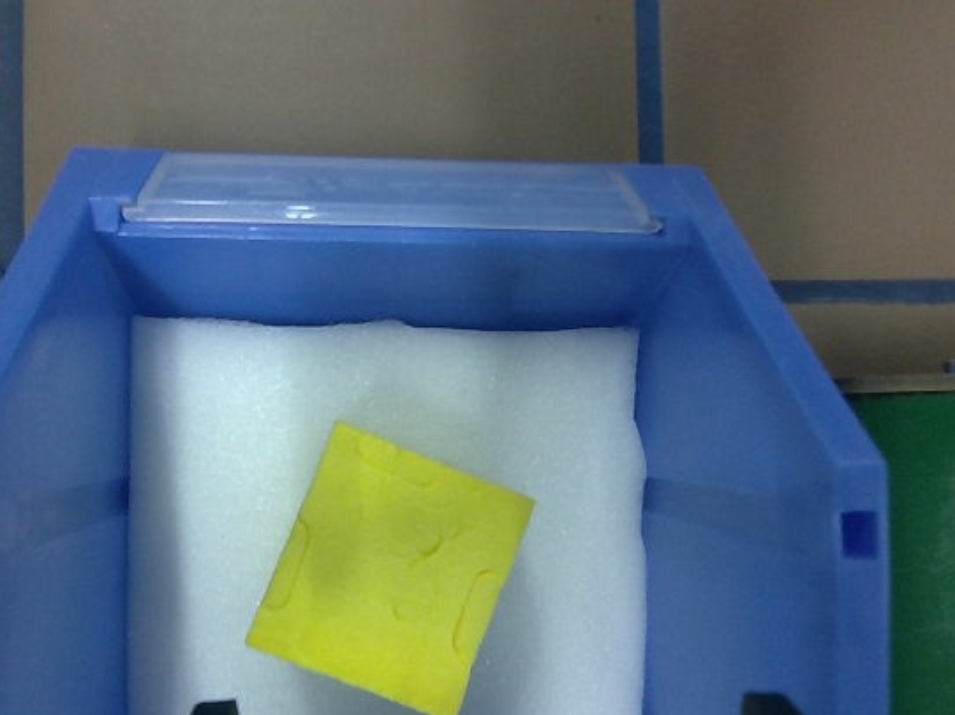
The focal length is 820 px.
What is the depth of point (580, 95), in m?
0.316
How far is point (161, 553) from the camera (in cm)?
26.8
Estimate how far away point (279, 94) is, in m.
0.308
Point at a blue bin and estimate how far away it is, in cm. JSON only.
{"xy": [765, 476], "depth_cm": 20.5}
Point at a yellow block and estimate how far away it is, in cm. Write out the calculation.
Position in the image: (390, 576)
Edges: (350, 682), (436, 462)
Size in the image = √((436 - 350)² + (682 - 462)²) = 236 px
True size ≈ 6.1 cm
Depth = focal length · true size / size in the image = 820 · 6.1 / 236 = 21.2 cm
